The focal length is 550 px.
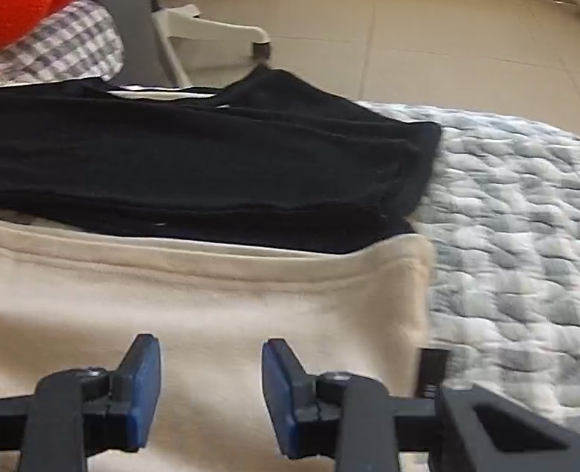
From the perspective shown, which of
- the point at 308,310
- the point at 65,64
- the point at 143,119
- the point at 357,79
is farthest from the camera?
the point at 357,79

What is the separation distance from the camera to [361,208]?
0.878 feet

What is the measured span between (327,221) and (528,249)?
0.384ft

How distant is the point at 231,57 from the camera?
1433 mm

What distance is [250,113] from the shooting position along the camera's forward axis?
36.5cm

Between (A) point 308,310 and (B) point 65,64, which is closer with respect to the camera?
(A) point 308,310

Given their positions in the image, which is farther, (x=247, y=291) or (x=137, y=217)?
(x=137, y=217)

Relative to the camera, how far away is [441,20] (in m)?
1.694

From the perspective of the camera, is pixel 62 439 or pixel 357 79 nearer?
pixel 62 439

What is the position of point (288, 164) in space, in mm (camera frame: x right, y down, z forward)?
(-1, -42, 321)

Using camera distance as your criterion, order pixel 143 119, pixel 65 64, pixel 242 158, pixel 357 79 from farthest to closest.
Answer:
pixel 357 79 > pixel 65 64 > pixel 143 119 > pixel 242 158

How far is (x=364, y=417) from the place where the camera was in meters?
0.084

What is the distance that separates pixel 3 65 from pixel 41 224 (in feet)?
1.236

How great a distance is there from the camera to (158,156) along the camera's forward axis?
0.332m

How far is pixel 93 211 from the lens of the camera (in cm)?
29.3

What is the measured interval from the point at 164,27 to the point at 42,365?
1.235 metres

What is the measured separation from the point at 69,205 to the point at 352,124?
186 mm

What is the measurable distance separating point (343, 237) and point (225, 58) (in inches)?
50.04

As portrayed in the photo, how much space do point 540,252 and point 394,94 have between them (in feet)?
3.523

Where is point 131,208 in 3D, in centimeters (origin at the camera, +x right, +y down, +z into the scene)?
(-8.5, -1.5, 28.9)

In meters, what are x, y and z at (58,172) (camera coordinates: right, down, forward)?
(-0.144, -0.040, 0.323)

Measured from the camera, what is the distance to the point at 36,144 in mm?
349

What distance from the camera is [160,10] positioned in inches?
50.89
